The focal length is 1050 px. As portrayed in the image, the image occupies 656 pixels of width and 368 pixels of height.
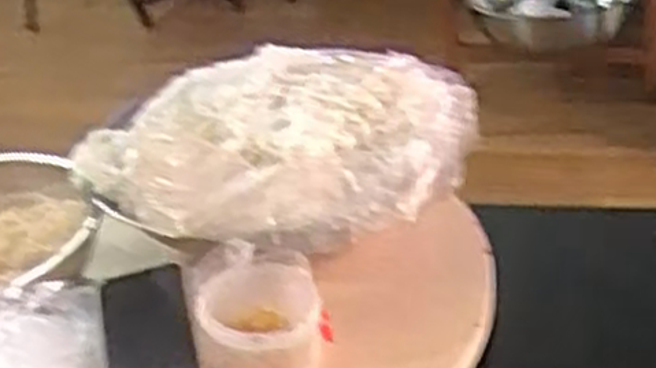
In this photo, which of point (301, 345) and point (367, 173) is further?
point (367, 173)

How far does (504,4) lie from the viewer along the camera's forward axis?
220.4cm

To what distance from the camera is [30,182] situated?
3.364 feet

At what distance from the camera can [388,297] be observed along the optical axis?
972mm

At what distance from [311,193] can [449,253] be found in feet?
0.52

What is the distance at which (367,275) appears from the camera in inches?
38.56

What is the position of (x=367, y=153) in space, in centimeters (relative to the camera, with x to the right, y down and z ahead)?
(3.6, -2.7, 93.1)

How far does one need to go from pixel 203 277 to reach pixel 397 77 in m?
0.26

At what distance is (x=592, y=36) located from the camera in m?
2.26

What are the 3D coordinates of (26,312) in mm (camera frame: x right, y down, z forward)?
(-223, 96, 815)

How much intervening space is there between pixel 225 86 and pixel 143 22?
193.8 centimetres

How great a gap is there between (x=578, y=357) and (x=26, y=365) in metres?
0.61

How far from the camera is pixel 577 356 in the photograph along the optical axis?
1153 millimetres

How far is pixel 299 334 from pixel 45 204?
0.32 meters

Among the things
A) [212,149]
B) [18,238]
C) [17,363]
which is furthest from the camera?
[18,238]

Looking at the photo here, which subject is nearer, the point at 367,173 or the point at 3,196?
the point at 367,173

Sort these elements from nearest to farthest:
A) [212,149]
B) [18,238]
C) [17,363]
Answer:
[17,363]
[212,149]
[18,238]

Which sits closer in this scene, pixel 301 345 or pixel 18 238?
pixel 301 345

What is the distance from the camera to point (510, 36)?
225.1 cm

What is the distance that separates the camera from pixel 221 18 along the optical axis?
2.81m

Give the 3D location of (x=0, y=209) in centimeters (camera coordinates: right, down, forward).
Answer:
(-30.3, 2.4, 101.7)

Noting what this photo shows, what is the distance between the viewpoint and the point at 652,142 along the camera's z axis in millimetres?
2181

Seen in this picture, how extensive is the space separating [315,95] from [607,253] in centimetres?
36.0
